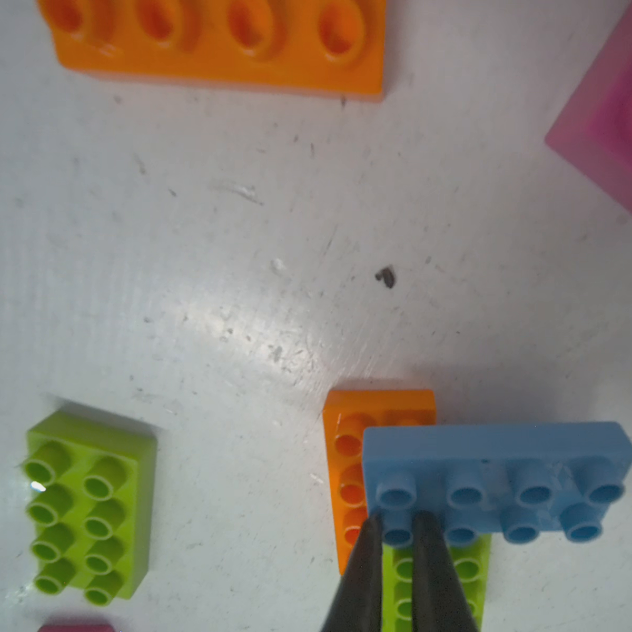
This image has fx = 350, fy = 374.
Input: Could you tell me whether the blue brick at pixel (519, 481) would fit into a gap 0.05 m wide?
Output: Yes
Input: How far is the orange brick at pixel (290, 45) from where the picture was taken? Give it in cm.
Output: Approximately 6.9 cm
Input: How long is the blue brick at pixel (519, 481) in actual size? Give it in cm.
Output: Approximately 6.4 cm
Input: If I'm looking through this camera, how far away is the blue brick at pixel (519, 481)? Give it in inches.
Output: Approximately 3.5 in
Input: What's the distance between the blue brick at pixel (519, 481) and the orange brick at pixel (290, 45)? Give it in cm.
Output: Approximately 10.5 cm
